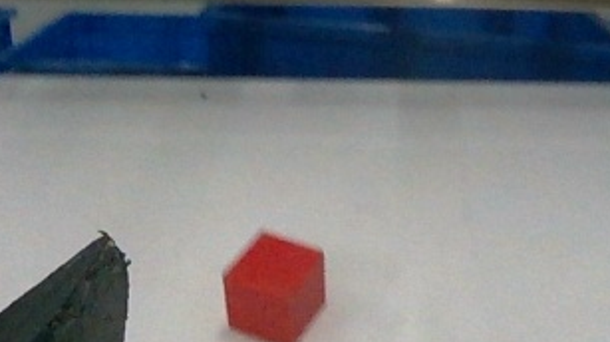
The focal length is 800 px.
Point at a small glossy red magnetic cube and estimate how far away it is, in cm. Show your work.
Location: (273, 281)
Edge pixels: (228, 270), (320, 306)
Span in the image = sqrt((320 - 228)^2 + (306 - 270)^2) = 99 px
True span ≈ 4.7 cm
Depth = focal length * true span / span in the image = 800 * 4.7 / 99 = 38.0 cm
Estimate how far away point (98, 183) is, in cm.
48.0
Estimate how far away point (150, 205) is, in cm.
46.0
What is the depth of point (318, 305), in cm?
38.0
